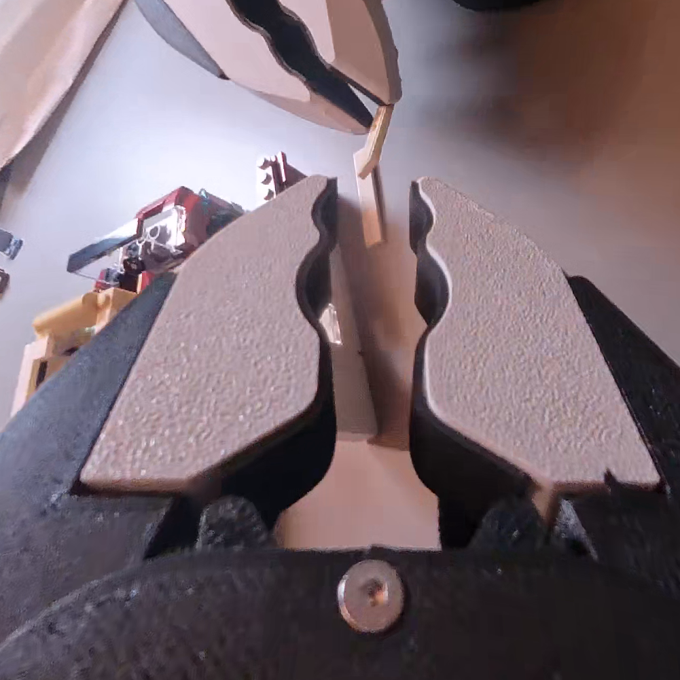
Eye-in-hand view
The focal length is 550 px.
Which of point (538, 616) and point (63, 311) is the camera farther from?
point (63, 311)
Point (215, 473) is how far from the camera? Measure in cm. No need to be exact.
7 cm
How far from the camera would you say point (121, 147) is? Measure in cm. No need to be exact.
38 cm
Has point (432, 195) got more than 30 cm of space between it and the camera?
no
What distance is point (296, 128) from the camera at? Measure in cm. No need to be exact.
27 cm
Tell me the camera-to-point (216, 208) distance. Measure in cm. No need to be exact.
26 cm
